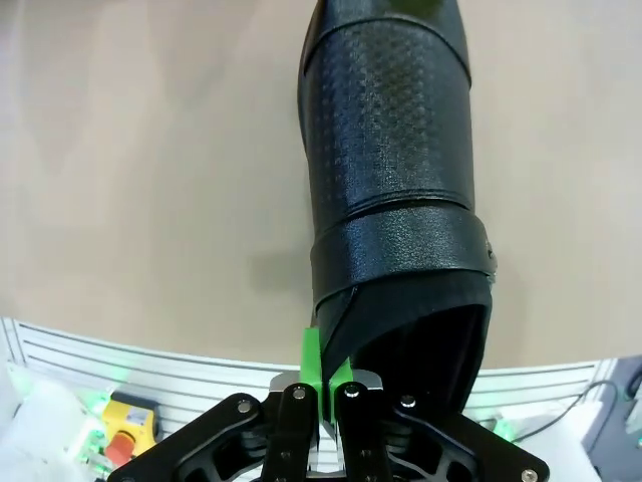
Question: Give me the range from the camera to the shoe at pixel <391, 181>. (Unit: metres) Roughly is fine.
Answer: Roughly 0.12m from the viewpoint.

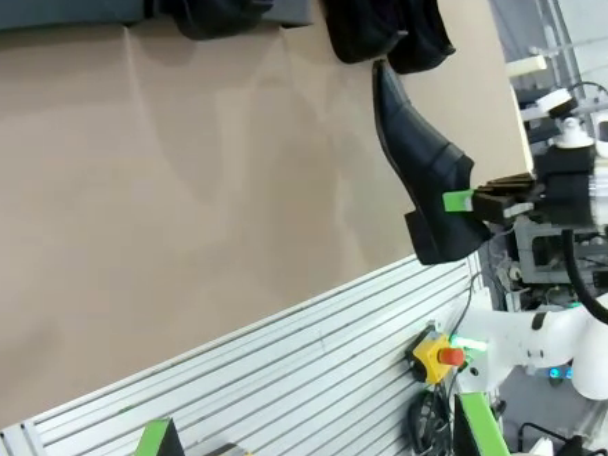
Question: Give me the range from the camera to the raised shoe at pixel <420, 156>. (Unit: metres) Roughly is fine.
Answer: Roughly 0.60m from the viewpoint.

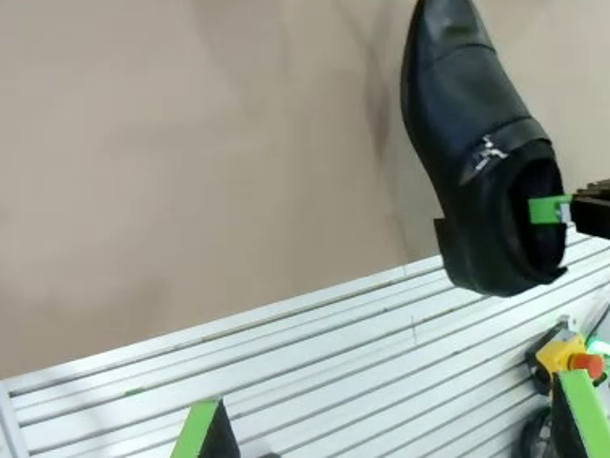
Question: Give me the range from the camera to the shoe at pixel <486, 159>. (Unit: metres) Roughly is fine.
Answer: Roughly 0.43m from the viewpoint.

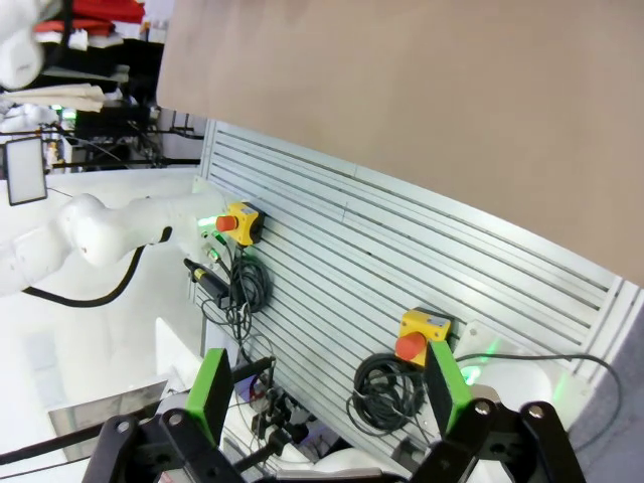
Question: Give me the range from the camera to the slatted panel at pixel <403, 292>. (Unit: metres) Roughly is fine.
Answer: Roughly 0.63m from the viewpoint.

